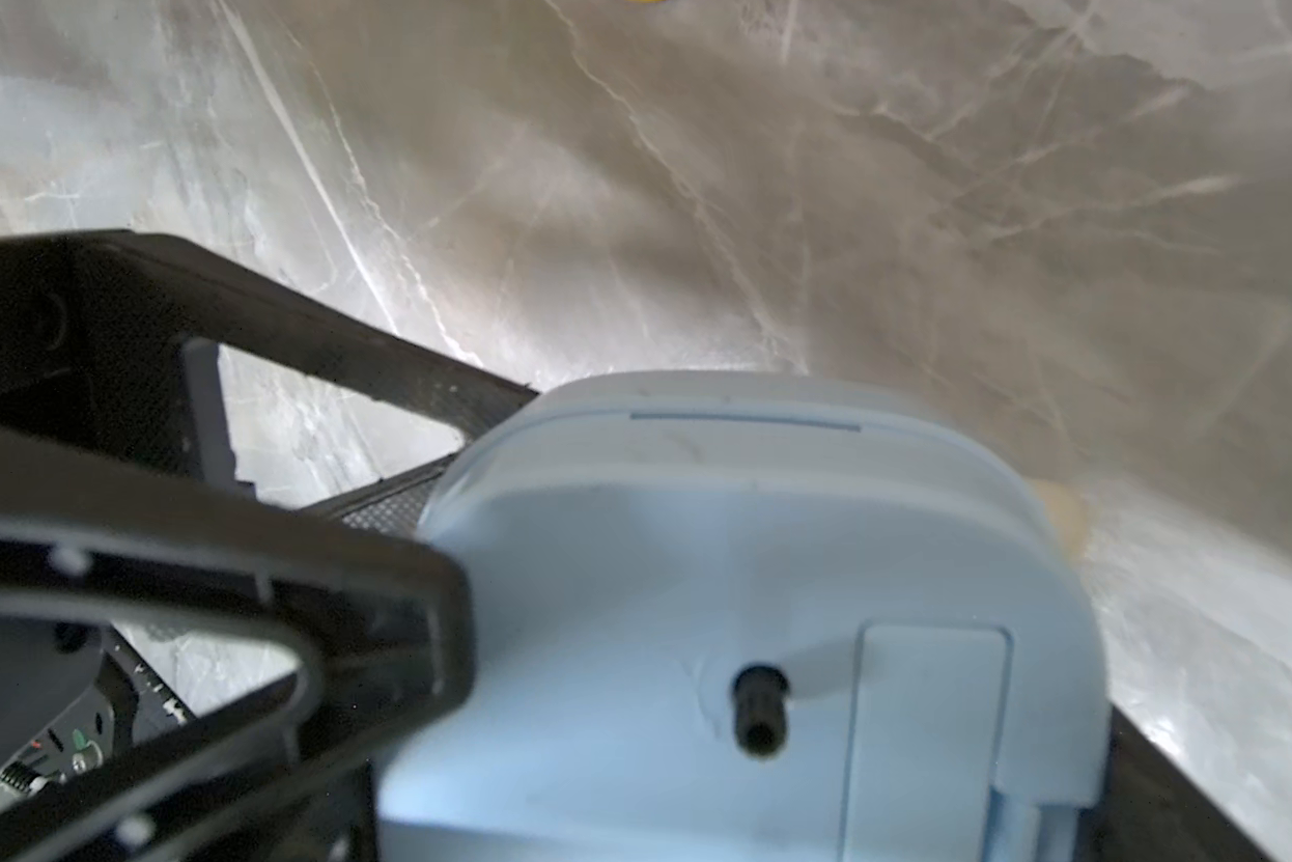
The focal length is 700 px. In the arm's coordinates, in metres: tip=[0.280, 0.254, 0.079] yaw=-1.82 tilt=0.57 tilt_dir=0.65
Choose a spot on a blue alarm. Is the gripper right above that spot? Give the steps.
Blue alarm: at (645, 555)
Where the gripper would land: (724, 734)
Error right in the picture ≈ -0.002 m
Error up in the picture ≈ 0.029 m
Picture right, in the arm's axes = (cos(yaw), sin(yaw)) = (cos(-1.82), sin(-1.82)) = (-0.247, -0.969)
Picture up, in the arm's axes = (-sin(yaw), cos(yaw)) = (0.969, -0.247)
Move = error right × picture right + error up × picture up = -0.002 × (-0.247, -0.969) + 0.029 × (0.969, -0.247) = (0.029, -0.005) m
New position = tip + move = (0.280, 0.254) + (0.029, -0.005) = (0.309, 0.249) m
Distance to move = √(0.029² + (-0.005)²) = 0.029 m
Lined up (within 0.02 m)? 0.029 ≥ 0.02, so no
